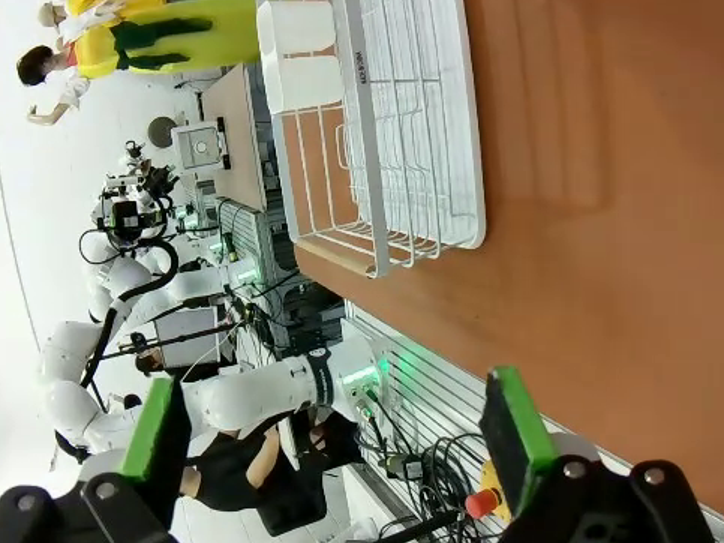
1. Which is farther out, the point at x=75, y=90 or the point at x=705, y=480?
point at x=75, y=90
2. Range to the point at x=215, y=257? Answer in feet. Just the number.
9.5
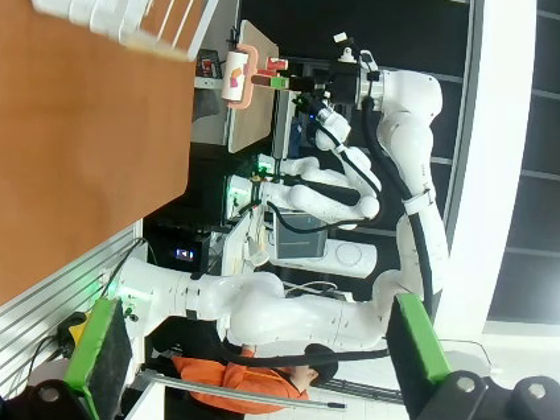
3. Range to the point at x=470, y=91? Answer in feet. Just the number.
10.2
